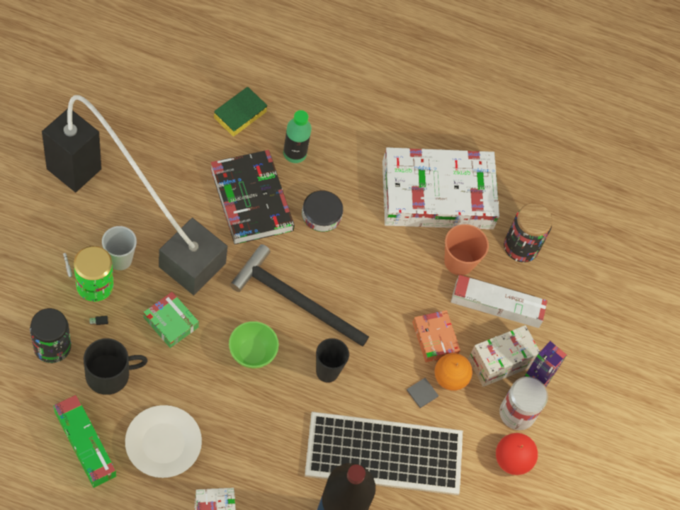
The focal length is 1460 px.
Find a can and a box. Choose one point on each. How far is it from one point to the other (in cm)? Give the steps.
Can: pixel (523, 403), depth ≈ 281.4 cm
Box: pixel (85, 441), depth ≈ 275.2 cm
Difference across the image ≈ 83.8 cm
Depth difference = 281.4 - 275.2 = 6.2 cm
Total distance = √(difference across the image² + depth difference²) = √(83.8² + 6.2²) = 84.0 cm
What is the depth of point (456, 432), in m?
2.874
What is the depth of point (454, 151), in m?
3.110
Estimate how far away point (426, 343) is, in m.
2.937
